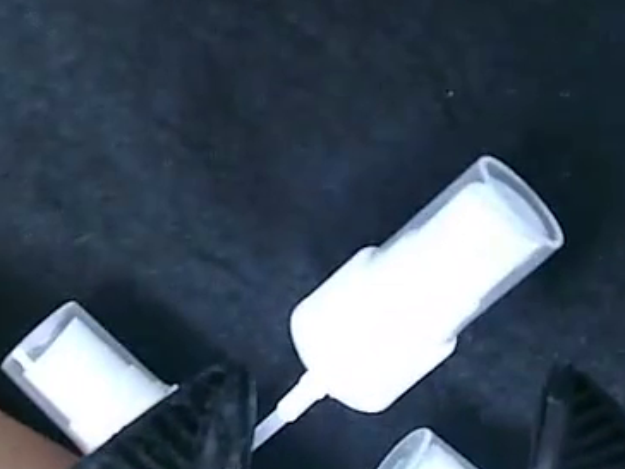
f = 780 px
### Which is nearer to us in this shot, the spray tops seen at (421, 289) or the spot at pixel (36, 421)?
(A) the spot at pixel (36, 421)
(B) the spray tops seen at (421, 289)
B

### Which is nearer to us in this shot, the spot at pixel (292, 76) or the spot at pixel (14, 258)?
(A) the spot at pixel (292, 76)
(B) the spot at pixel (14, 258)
A

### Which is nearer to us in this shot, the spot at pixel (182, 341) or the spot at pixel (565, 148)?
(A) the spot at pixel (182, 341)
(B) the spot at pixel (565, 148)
B

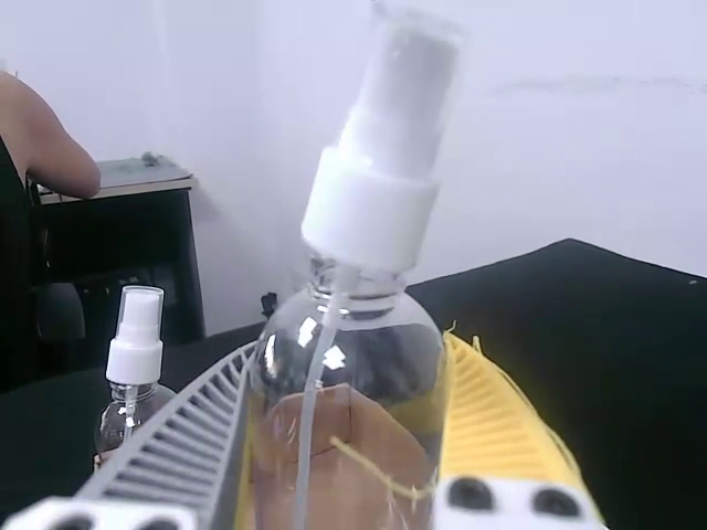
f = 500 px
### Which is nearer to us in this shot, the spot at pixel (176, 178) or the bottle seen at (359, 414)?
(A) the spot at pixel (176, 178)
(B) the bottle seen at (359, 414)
B

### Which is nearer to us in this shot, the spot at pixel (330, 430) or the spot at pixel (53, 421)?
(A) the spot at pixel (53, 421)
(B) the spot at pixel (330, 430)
B

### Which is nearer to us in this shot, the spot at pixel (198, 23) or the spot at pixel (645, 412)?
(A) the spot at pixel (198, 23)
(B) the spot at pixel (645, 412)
B

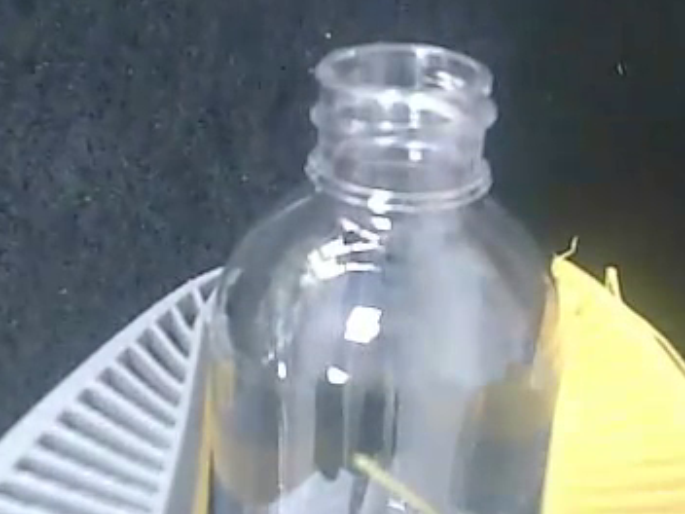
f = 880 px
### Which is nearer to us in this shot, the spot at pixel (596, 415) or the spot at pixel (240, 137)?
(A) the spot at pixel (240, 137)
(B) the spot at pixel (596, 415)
B

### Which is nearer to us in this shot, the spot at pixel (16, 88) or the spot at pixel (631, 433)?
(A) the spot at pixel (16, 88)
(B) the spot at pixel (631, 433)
B

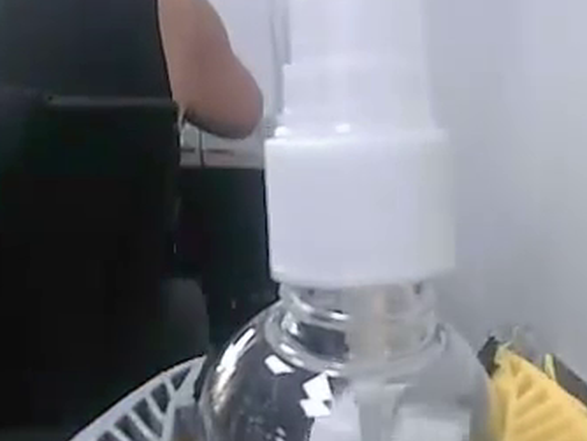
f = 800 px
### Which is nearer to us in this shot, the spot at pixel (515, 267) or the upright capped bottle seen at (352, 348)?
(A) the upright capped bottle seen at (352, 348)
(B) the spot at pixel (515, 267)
A

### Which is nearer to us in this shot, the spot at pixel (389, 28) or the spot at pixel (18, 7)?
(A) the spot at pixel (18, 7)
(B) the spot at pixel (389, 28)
B

